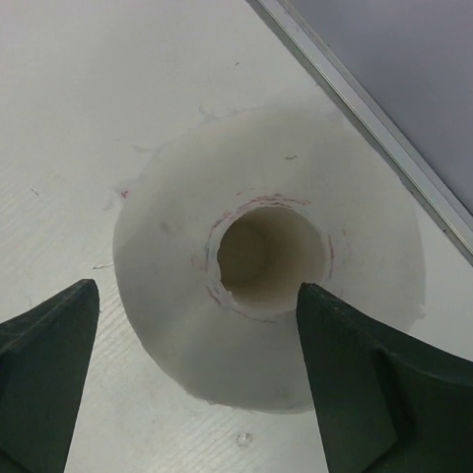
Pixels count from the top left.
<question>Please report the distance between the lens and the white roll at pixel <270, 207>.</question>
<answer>0.157 m</answer>
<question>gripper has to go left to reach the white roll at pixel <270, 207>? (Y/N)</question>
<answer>N</answer>
